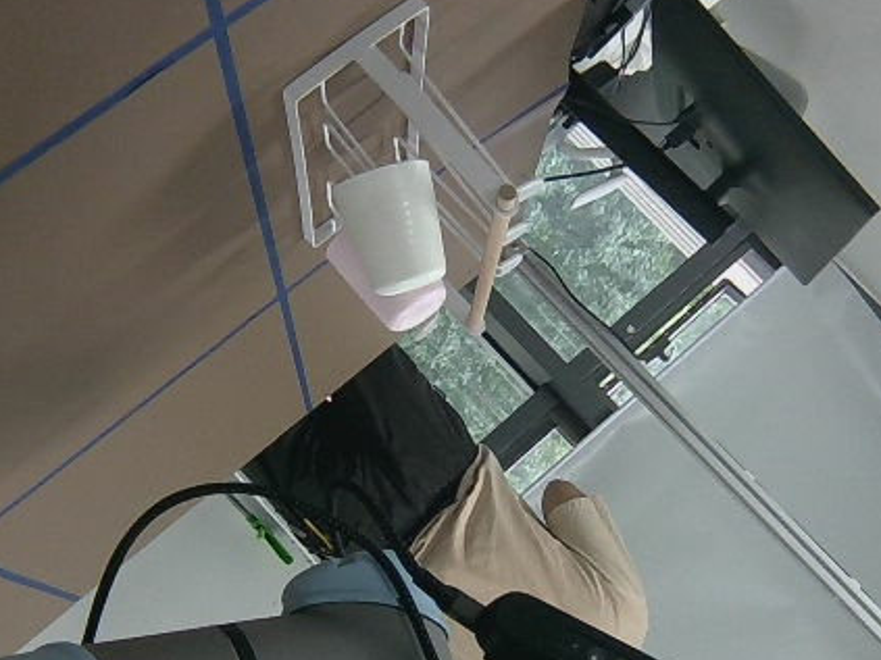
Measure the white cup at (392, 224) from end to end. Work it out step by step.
True span ≈ 8.7 cm
Edges: (377, 170), (411, 290)
Span in the image = √((411 - 377)² + (290 - 170)²) = 125 px
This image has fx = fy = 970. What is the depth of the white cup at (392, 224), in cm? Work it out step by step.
Distance from the camera = focal length × true span / span in the image = 970 × 8.7 / 125 = 67.5 cm
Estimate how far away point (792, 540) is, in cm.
135.8
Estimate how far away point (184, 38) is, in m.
0.58
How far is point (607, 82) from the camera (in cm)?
140.2
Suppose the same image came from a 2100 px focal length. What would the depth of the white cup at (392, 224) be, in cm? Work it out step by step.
Distance from the camera = focal length × true span / span in the image = 2100 × 8.7 / 125 = 146.2 cm
